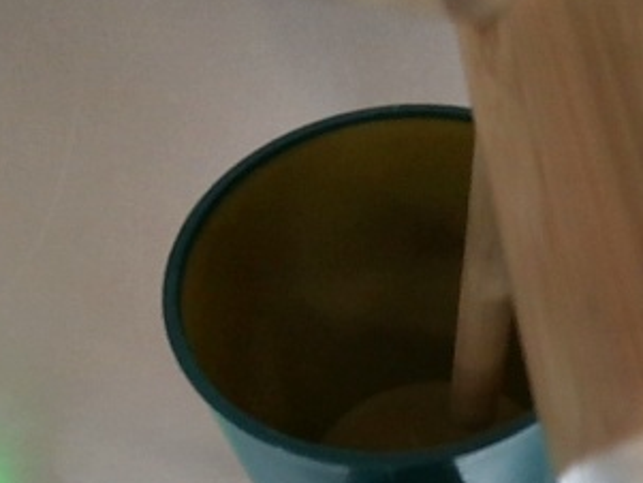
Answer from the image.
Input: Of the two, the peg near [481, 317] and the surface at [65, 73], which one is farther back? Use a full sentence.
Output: Of the peg near [481, 317] and the surface at [65, 73], the more distant from the viewpoint is the surface at [65, 73].
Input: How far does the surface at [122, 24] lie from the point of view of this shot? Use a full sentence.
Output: Along the camera's viewing axis, the surface at [122, 24] is 412 mm out.
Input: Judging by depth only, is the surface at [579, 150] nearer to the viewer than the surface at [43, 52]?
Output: Yes.
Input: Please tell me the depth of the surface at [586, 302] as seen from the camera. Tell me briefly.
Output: The depth of the surface at [586, 302] is 76 mm.
